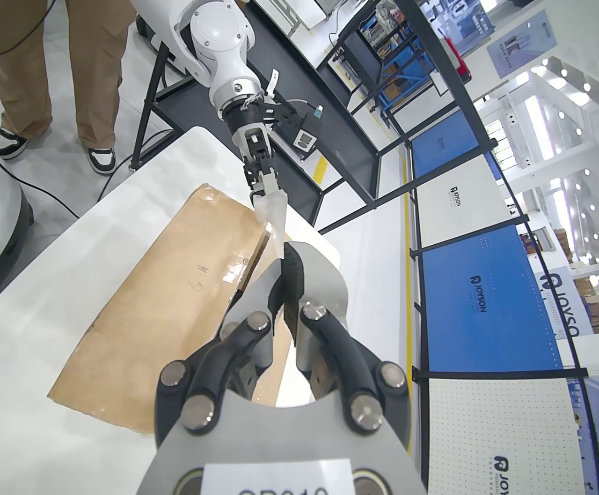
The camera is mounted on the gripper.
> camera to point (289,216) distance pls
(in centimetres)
69.3 cm or so.
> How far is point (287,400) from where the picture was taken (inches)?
19.8 in, roughly.
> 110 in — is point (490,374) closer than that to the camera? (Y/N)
Y.
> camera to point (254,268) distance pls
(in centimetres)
34.9 cm or so.
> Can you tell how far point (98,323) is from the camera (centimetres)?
The camera is 22.2 cm from point (98,323).
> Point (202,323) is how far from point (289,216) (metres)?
My estimate is 0.470 m.
